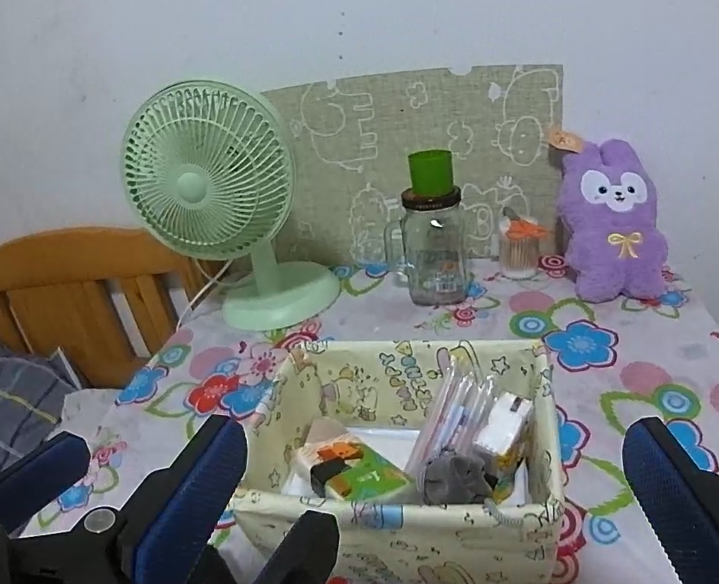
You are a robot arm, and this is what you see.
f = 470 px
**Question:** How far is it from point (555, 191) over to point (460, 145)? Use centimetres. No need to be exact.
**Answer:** 15 cm

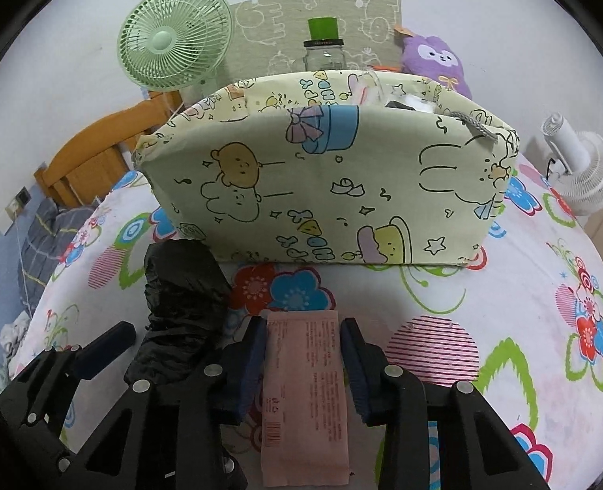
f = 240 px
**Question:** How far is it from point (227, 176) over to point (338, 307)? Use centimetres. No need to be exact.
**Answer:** 9 cm

